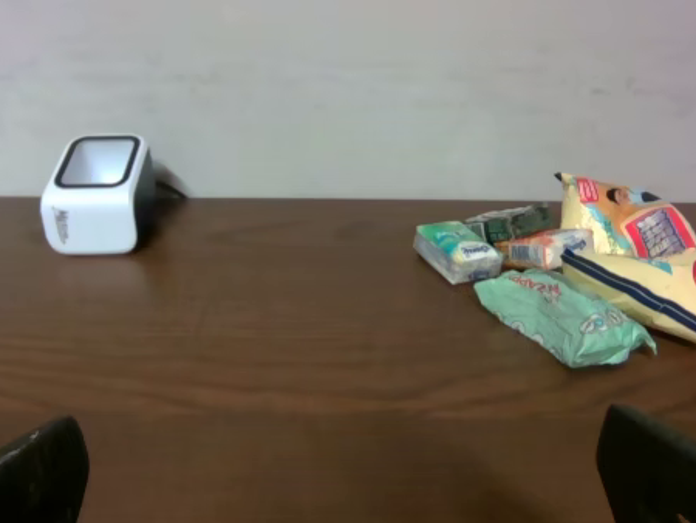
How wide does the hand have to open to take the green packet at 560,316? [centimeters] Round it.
Somewhere near 5 cm.

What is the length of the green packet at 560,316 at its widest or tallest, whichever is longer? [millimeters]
Around 104 mm long.

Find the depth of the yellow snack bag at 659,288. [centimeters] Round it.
Approximately 35 cm.

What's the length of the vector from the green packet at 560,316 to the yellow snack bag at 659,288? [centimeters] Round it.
Best guess: 7 cm.

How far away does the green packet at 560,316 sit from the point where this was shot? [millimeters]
About 355 mm from the camera.

